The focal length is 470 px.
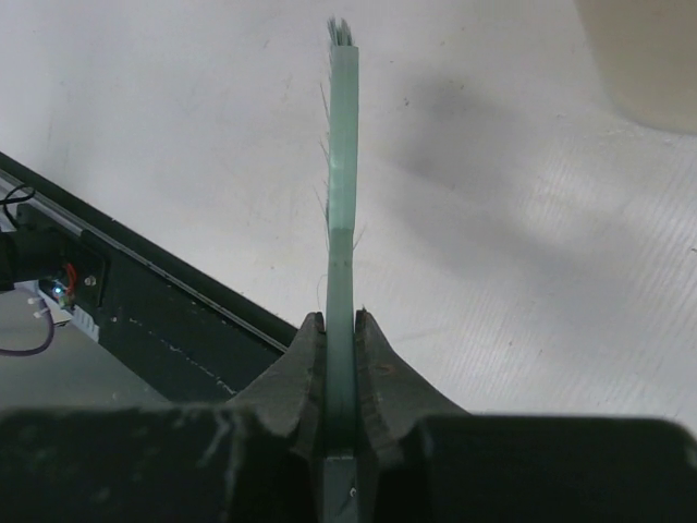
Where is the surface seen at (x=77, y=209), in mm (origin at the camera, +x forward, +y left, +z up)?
(581, 337, 64)

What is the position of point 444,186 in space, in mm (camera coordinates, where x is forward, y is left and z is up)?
(351, -72, 55)

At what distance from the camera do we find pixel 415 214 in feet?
1.194

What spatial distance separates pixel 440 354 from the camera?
1.203 feet

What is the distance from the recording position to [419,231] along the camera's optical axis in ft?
1.194

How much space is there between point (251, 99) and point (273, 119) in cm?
3.2

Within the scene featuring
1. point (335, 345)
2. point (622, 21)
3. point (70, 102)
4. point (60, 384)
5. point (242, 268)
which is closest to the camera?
point (335, 345)

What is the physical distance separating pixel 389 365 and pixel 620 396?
0.281 m

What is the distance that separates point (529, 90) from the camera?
0.315 m

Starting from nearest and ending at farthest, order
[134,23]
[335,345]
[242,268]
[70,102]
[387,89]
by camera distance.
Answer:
1. [335,345]
2. [387,89]
3. [242,268]
4. [134,23]
5. [70,102]

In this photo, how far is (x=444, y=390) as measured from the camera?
369 mm

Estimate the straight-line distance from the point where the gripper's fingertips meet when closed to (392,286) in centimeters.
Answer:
23.4

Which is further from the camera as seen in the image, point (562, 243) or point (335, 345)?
point (562, 243)

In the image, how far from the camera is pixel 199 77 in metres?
0.456

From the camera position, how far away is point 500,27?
319 millimetres

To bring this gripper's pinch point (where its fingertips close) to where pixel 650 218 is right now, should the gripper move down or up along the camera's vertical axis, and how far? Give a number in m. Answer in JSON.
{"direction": "up", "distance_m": 0.046}

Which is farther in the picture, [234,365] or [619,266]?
[234,365]

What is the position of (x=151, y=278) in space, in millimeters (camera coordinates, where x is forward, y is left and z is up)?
(527, 221, -19)

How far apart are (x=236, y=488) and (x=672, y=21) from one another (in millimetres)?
348

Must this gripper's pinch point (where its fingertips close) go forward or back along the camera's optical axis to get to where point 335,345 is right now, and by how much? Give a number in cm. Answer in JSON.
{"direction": "back", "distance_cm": 3.8}

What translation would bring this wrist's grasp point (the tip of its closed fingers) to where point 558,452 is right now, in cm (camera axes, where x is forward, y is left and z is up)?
(-11.7, -1.6, 0.6)

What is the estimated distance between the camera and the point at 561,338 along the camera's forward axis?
32.2 centimetres

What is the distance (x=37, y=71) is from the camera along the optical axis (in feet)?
1.926

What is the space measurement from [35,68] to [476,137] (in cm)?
57.0

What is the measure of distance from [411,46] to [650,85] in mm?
162

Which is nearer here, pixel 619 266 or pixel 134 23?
pixel 619 266

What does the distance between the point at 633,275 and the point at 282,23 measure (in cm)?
33.6
